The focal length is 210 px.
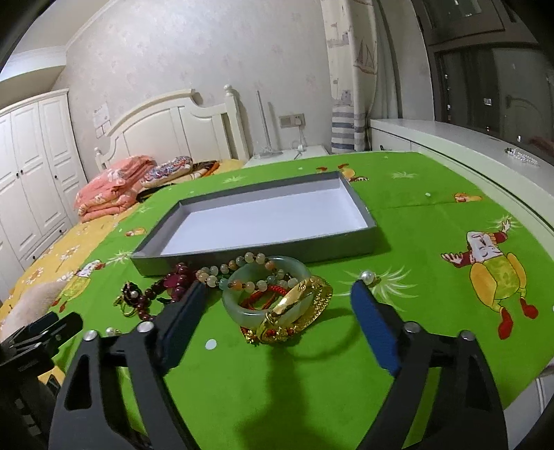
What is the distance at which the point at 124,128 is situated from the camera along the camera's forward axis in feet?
4.395

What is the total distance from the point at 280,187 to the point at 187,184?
0.357 m

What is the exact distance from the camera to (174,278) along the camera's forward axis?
0.197 m

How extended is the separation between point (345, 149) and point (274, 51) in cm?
84.9

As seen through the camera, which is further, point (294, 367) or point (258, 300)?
point (258, 300)

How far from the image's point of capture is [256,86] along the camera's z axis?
3.994ft

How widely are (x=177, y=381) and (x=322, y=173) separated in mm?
333

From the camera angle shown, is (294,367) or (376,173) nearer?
(294,367)

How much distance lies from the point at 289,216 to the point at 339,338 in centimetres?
18.6

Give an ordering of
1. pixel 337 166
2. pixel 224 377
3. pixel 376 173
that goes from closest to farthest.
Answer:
pixel 224 377 → pixel 376 173 → pixel 337 166

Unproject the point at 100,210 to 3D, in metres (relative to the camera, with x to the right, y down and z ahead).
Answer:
(-1.308, -0.132, 1.164)

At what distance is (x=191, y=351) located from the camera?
0.146 m

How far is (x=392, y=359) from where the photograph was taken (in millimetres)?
57

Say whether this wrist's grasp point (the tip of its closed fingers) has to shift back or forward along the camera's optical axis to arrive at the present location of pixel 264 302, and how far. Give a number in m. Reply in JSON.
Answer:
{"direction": "forward", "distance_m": 0.051}

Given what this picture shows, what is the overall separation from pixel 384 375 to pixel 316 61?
5.153 feet

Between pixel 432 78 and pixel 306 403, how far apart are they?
1.278 metres

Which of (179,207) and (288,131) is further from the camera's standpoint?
(288,131)

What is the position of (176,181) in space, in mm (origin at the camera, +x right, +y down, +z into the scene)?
(-594, -277, 1119)

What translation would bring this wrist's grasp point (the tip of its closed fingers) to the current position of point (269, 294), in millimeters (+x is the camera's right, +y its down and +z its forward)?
(-9, 22, 57)

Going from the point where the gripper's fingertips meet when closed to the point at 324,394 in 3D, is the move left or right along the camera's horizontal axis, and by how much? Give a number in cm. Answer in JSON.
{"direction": "right", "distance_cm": 2.8}

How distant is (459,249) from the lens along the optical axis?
0.557 ft

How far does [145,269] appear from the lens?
0.232m

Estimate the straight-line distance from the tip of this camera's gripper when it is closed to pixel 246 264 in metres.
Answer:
0.079

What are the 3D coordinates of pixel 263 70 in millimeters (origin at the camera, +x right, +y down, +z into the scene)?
(-101, -1066, 1153)

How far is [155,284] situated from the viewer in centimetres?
21.1

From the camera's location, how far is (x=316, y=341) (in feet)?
0.459

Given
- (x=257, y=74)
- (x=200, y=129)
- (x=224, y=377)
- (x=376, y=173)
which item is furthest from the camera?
(x=200, y=129)
